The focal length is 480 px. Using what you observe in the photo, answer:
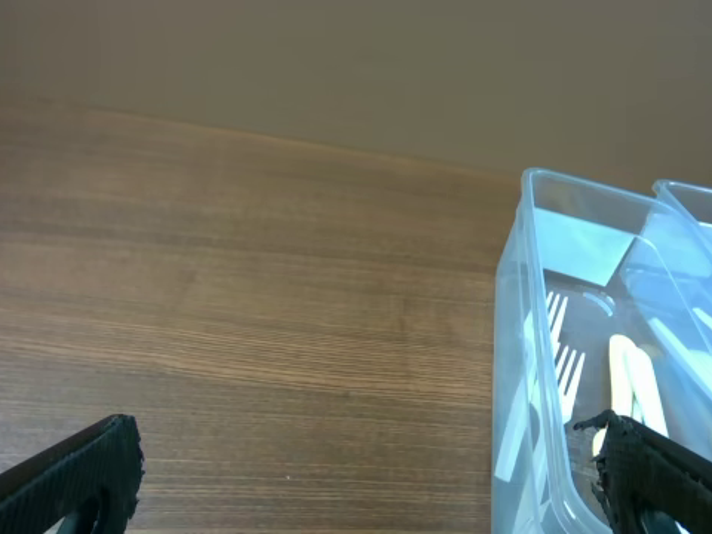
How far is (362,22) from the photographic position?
0.52m

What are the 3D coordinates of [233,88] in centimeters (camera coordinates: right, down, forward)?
(-14.2, -20.9, 56.6)

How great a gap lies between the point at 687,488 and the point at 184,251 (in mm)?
376

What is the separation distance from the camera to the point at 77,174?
0.46 meters

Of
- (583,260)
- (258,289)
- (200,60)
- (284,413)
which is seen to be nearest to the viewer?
(284,413)

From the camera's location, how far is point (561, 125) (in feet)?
1.94

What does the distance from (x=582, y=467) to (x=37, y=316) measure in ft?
1.16

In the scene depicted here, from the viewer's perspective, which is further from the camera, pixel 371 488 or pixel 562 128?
pixel 562 128

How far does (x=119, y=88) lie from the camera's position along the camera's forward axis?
56.7cm

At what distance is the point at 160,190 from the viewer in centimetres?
45.9

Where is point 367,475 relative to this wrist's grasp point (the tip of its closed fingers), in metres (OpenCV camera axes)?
(0.004, 0.080, 0.168)

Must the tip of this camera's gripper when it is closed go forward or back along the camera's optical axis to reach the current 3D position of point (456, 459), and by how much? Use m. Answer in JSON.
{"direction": "forward", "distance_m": 0.184}

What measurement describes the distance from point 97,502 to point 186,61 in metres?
0.56

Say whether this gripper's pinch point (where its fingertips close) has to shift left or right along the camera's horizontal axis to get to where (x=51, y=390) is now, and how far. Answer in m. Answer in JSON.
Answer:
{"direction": "left", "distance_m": 0.173}

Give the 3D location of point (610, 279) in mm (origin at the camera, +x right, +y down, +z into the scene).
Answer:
(234, 12, 432)

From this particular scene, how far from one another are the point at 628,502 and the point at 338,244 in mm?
366

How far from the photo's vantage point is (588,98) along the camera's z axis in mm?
571

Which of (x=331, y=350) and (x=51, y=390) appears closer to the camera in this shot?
(x=51, y=390)

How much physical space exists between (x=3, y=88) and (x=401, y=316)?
543 millimetres

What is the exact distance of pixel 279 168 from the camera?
0.54m

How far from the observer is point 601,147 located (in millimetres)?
611

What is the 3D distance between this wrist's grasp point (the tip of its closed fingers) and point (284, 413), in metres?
0.20

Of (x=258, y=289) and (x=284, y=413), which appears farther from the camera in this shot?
(x=258, y=289)

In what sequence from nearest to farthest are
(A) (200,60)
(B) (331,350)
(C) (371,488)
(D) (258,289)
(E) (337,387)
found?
(C) (371,488) < (E) (337,387) < (B) (331,350) < (D) (258,289) < (A) (200,60)

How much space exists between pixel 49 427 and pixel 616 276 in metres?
0.44

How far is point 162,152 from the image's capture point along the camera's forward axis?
0.52m

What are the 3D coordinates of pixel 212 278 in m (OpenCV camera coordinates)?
(-0.109, 0.009, 0.373)
